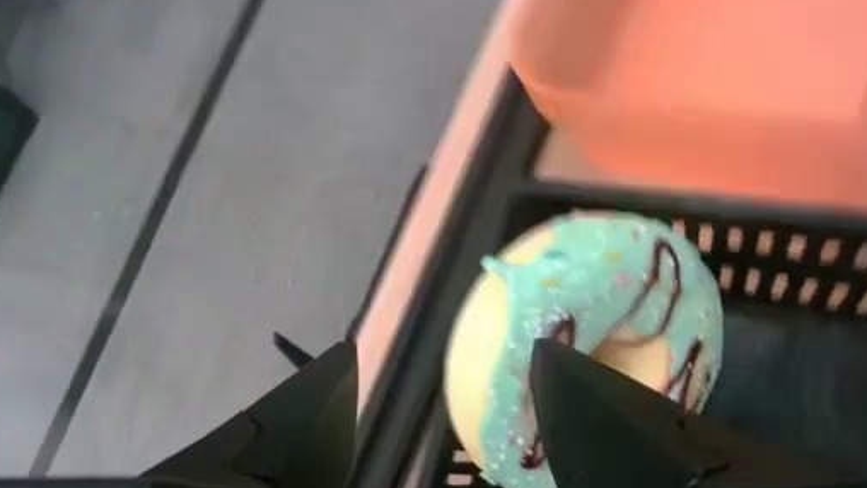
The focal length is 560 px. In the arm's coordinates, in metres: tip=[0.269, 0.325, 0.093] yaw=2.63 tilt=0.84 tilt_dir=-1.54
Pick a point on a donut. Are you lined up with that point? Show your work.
Donut: pixel (599, 284)
Where the gripper would land if it went straight down: (501, 378)
Gap right in the picture: about 0.024 m
Gap up in the picture: about 0.021 m
Picture right, in the arm's axes = (cos(yaw), sin(yaw)) = (cos(2.63), sin(2.63)) = (-0.872, 0.490)
Picture up, in the arm's axes = (-sin(yaw), cos(yaw)) = (-0.490, -0.872)
Move = gap right * picture right + gap up * picture up = 0.024 * (-0.872, 0.490) + 0.021 * (-0.490, -0.872) = (-0.031, -0.007) m
Target = tip + move = (0.269, 0.325) + (-0.031, -0.007) = (0.238, 0.318) m
Distance to move = sqrt((-0.031)^2 + (-0.007)^2) = 0.032 m
Lined up (within 0.02 m)? 0.032 >= 0.02, so no
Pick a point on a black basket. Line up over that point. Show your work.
Black basket: pixel (832, 278)
Where the gripper would land if it went straight down: (501, 378)
Gap right in the picture: about 0.077 m
Gap up in the picture: about 0.027 m
Picture right, in the arm's axes = (cos(yaw), sin(yaw)) = (cos(2.63), sin(2.63)) = (-0.872, 0.490)
Picture up, in the arm's axes = (-sin(yaw), cos(yaw)) = (-0.490, -0.872)
Move = gap right * picture right + gap up * picture up = 0.077 * (-0.872, 0.490) + 0.027 * (-0.490, -0.872) = (-0.080, 0.014) m
Target = tip + move = (0.269, 0.325) + (-0.080, 0.014) = (0.189, 0.339) m
Distance to move = sqrt((-0.080)^2 + 0.014^2) = 0.081 m
Lined up before the move (within 0.02 m)? 0.081 >= 0.02, so no
